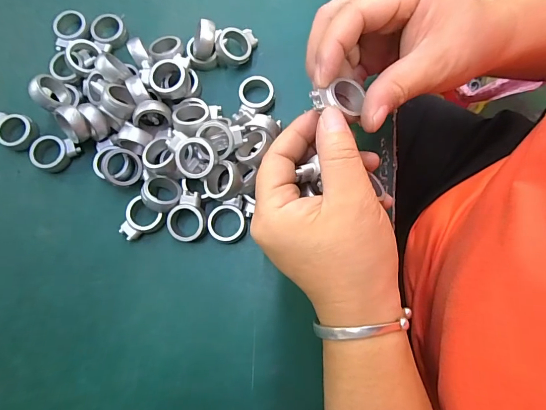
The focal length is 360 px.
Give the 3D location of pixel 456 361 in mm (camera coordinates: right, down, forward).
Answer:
(90, 77, 176)

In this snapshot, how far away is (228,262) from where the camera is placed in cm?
25.0

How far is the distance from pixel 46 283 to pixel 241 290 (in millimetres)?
135

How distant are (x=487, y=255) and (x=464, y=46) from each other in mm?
114

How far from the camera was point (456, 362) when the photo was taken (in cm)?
17.5

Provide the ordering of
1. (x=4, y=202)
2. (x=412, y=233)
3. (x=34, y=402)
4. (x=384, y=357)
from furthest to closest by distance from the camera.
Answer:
(x=412, y=233) > (x=4, y=202) > (x=34, y=402) > (x=384, y=357)

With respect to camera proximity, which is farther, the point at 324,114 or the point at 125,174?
the point at 125,174

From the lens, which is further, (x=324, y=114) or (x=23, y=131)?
(x=23, y=131)

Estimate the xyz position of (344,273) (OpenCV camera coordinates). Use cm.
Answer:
(3.4, 3.2, 16.9)

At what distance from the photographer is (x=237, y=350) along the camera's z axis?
0.777 ft

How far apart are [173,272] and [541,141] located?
0.790 ft

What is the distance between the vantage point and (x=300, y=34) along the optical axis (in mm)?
289

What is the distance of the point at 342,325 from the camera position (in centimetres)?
17.6

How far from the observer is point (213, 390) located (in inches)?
9.08

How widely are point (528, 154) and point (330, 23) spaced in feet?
0.456

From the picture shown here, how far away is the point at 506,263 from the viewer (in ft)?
0.589

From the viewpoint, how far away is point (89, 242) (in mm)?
254

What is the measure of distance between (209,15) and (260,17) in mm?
41

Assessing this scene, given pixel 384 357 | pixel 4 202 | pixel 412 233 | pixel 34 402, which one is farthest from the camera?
pixel 412 233

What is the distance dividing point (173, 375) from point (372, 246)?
0.158 metres

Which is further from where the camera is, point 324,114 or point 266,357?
point 266,357

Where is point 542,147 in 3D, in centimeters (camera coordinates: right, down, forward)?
(15.2, -3.3, 20.4)

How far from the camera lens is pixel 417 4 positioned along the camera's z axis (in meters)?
0.188
